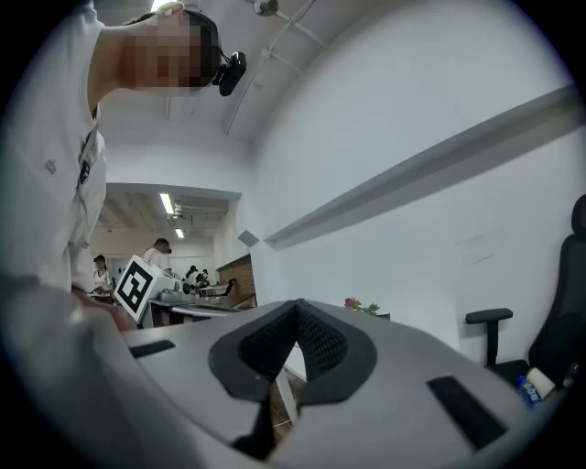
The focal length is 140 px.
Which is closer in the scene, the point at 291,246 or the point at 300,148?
the point at 300,148

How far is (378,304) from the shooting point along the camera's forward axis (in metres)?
0.670

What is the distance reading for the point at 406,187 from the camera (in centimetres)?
56.9

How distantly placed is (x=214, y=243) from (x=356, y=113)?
208.05 inches

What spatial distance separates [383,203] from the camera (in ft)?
2.197

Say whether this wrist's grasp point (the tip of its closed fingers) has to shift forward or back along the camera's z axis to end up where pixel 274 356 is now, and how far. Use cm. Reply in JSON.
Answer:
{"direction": "back", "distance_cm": 3.5}

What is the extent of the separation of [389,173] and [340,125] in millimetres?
442

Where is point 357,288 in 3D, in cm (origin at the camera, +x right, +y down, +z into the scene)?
(39.3, 34.2, 78.4)

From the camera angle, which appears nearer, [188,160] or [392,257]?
[392,257]

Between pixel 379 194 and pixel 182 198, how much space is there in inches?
144.14

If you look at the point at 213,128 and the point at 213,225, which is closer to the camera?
the point at 213,128

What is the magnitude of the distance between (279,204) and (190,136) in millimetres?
1596

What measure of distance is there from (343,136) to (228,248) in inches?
119.12

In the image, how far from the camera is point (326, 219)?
38.55 inches

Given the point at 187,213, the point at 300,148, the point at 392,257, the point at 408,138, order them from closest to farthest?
1. the point at 408,138
2. the point at 392,257
3. the point at 300,148
4. the point at 187,213

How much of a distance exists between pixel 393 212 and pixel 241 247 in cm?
216.2

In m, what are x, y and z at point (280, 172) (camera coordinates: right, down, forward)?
(-0.124, -0.550, 1.196)

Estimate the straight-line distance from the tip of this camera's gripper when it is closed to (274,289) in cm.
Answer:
136.6

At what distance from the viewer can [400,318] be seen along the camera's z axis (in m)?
0.562

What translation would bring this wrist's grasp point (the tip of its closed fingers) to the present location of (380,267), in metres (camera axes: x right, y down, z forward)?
(0.483, 0.140, 0.576)

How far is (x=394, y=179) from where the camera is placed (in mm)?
600

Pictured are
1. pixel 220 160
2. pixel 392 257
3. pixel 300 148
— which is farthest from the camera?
pixel 220 160

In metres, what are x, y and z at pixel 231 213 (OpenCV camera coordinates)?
(-1.355, -0.413, 2.807)

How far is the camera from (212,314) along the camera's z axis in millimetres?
138

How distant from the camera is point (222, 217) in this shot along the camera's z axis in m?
3.457

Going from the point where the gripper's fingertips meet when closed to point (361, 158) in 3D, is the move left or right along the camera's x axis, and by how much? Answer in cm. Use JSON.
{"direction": "right", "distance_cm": 34.6}

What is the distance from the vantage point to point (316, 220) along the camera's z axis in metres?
1.056
